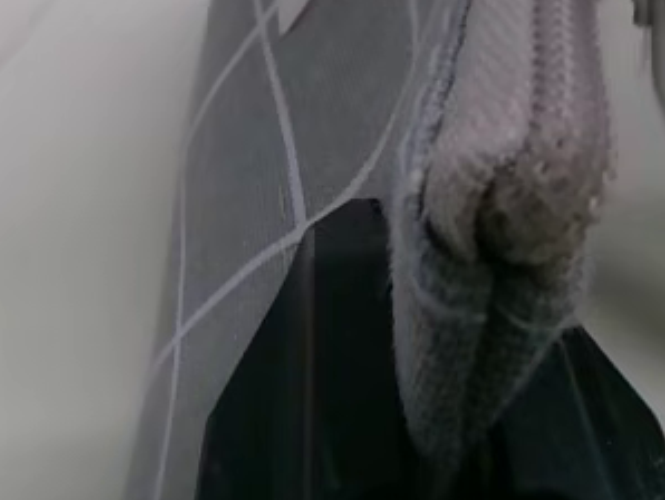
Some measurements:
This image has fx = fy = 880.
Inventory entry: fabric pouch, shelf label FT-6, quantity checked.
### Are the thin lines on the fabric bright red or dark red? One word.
White

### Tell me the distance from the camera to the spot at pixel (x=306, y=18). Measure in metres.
approx. 0.130 m

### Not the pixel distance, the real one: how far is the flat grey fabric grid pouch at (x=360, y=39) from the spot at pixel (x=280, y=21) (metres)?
approx. 0.028 m

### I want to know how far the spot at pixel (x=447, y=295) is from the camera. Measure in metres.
approx. 0.061 m

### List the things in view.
Fabric with a line pattern and a thick folded edge, black gripper jaws, and a pale surface.

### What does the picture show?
A close-up of dark gripper jaws at a thick, folded edge of grey patterned fabric, over a pale surface.

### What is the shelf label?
The shelf label is FT-6.

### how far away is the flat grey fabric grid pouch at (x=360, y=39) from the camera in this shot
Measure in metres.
approx. 0.114 m

